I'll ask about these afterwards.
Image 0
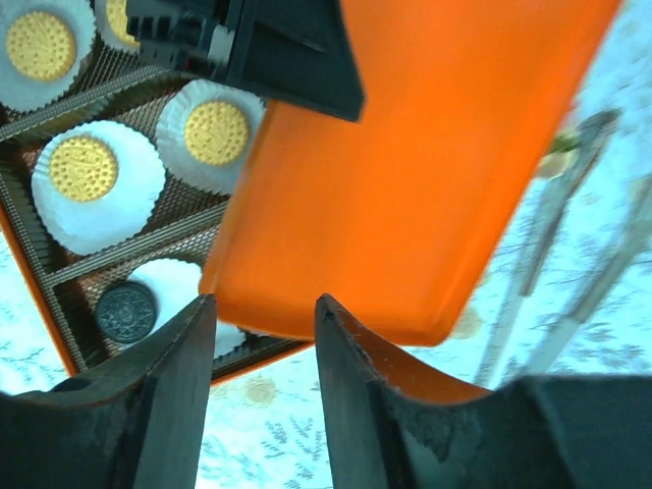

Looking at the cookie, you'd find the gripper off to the right in this shot.
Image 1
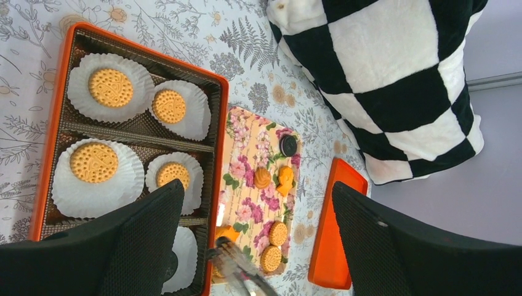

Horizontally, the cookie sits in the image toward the left.
